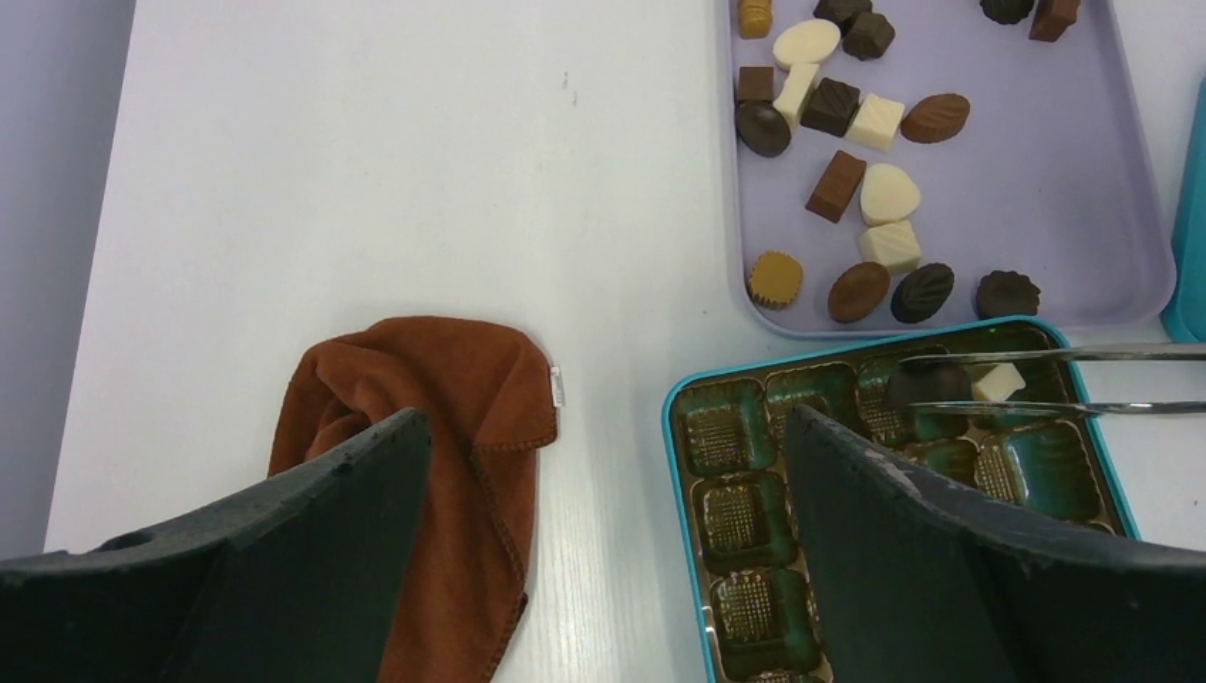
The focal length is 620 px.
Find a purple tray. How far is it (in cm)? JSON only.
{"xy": [1036, 184], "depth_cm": 34.0}
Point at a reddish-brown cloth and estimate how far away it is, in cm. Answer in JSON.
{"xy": [458, 369], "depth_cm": 35.0}
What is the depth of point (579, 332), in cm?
35.4
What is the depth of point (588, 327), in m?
0.35
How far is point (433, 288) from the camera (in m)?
0.37
